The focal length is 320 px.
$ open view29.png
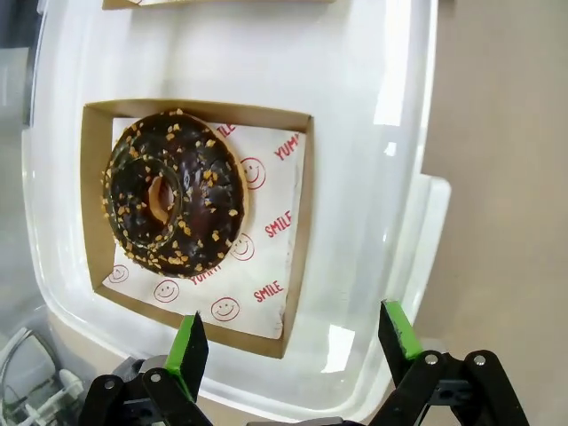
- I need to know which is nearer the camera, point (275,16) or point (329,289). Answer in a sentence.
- It's point (275,16).
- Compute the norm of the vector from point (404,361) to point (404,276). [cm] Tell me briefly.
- About 6 cm.
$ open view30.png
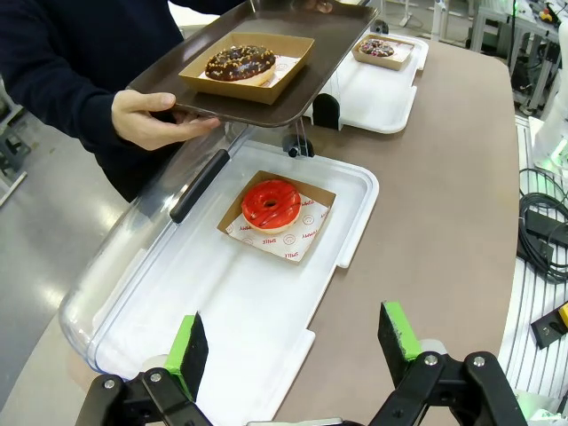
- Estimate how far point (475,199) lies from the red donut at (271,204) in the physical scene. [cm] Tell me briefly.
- Somewhere around 35 cm.
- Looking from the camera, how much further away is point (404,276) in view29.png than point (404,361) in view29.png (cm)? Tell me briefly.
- Around 5 cm, I think.
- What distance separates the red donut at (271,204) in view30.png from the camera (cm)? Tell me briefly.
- Roughly 49 cm.
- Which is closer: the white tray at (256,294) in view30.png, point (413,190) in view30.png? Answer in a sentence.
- Pretty sure it's the white tray at (256,294) in view30.png.
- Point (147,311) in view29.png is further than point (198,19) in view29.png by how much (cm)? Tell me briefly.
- 3 cm.
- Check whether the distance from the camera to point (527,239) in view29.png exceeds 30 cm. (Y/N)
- N
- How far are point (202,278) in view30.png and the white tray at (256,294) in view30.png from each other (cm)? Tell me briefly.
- approx 9 cm
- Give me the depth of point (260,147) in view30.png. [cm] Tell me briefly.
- 59 cm.
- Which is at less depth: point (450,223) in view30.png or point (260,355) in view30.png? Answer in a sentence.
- That's point (260,355) in view30.png.
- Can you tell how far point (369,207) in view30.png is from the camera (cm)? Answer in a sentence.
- The camera is 47 cm from point (369,207) in view30.png.
